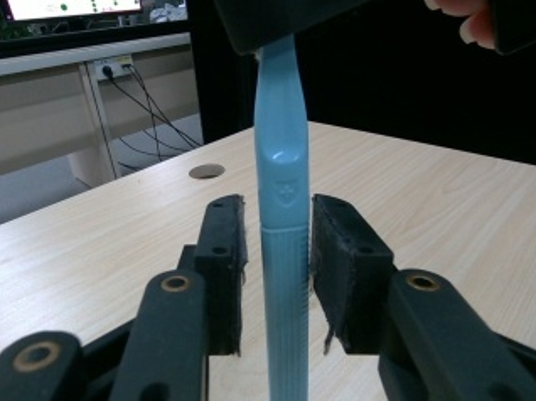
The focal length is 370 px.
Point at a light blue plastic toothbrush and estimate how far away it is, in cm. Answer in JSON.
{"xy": [280, 115], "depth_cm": 8.1}
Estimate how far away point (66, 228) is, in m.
0.400
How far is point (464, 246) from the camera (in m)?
0.314
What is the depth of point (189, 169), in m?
0.512
